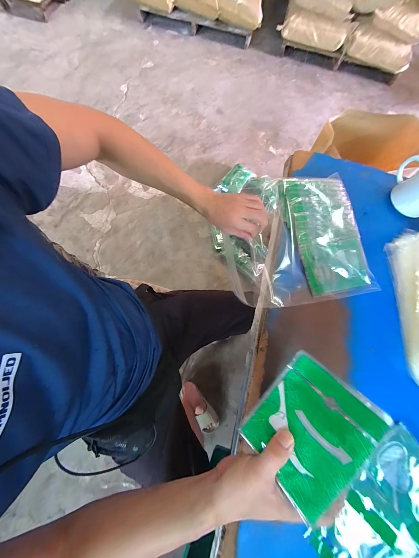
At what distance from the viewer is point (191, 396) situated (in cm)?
91.8

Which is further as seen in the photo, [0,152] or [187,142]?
[187,142]

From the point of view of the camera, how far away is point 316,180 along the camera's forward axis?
1.539ft

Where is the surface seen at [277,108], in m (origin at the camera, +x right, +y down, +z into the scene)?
(0.529, -1.328, 1.558)

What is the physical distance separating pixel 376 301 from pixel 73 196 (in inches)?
64.89

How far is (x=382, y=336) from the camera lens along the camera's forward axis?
42.4cm

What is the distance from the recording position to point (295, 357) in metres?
0.27

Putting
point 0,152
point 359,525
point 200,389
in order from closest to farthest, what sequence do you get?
point 0,152 < point 359,525 < point 200,389

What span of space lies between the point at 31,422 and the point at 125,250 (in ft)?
3.60

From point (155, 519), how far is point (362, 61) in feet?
9.04

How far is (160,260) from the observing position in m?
1.23

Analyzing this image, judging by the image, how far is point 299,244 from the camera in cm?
44.6

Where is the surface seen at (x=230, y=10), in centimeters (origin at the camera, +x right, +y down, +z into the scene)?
(15.5, -196.8, 146.4)

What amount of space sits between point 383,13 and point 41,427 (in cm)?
266.8

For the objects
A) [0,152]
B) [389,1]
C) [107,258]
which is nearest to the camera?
[0,152]

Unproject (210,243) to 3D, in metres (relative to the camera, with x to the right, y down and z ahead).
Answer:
(0.008, -0.222, 1.263)

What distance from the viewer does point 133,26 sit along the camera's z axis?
5.721 ft

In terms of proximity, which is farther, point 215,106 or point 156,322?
point 215,106

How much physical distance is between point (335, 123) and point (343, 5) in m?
1.50

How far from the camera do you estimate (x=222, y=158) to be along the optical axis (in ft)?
4.82

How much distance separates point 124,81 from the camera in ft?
5.25

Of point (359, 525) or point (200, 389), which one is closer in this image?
point (359, 525)

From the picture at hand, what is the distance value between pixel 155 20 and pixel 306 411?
9.087 ft
